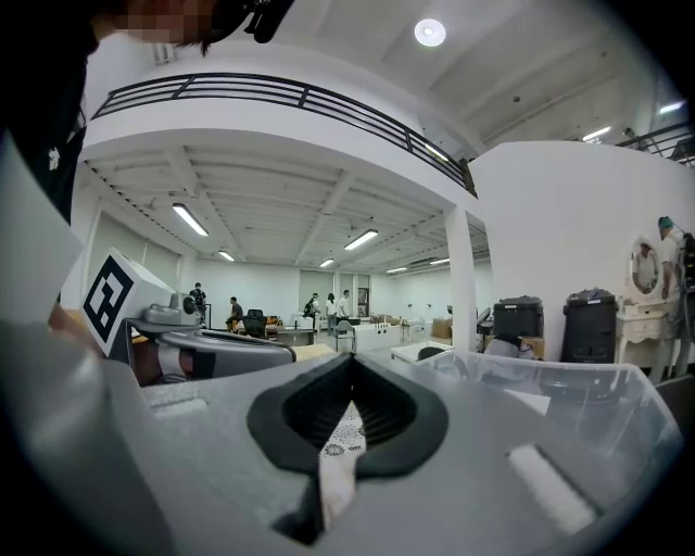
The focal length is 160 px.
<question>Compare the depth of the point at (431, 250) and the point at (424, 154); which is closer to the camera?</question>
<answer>The point at (424, 154).</answer>
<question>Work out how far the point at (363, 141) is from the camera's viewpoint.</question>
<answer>4.5 feet.</answer>
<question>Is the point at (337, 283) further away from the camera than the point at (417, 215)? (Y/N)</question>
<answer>Y.</answer>
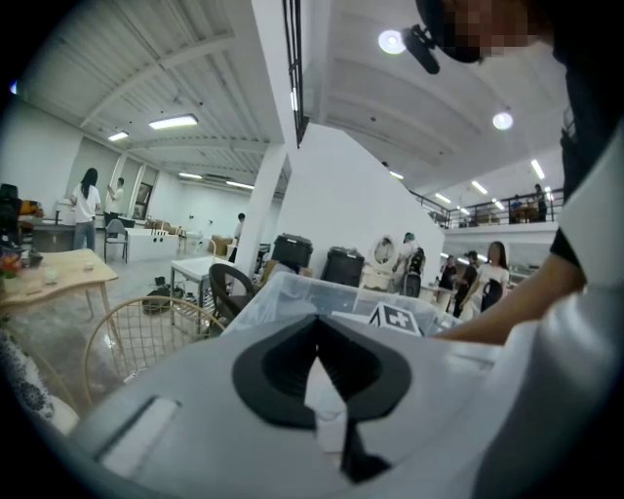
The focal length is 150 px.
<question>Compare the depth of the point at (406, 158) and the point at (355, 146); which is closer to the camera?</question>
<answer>The point at (355, 146).</answer>
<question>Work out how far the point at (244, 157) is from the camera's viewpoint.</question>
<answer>10.1 feet.</answer>
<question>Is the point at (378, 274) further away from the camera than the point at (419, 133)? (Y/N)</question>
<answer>N.</answer>
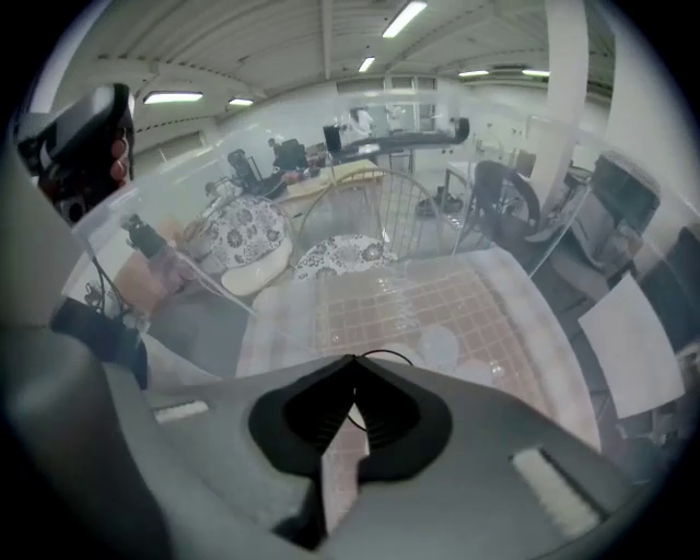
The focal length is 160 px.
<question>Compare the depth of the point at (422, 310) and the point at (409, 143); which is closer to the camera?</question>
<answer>The point at (409, 143).</answer>
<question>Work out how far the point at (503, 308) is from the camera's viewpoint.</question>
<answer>0.8 feet.</answer>
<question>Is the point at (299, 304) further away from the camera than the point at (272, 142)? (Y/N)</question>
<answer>Y.</answer>
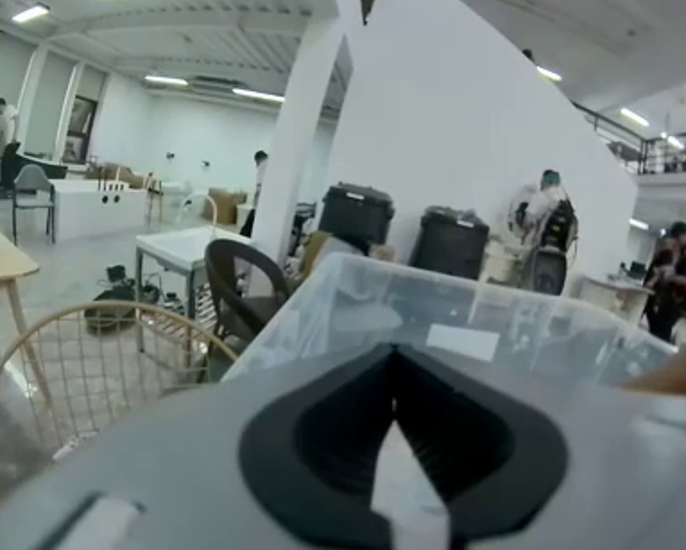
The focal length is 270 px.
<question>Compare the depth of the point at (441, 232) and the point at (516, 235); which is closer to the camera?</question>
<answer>The point at (441, 232).</answer>
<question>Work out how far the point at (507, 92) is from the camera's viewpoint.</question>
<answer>7.2 feet.</answer>
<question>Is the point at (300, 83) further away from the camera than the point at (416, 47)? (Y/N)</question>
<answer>N.</answer>
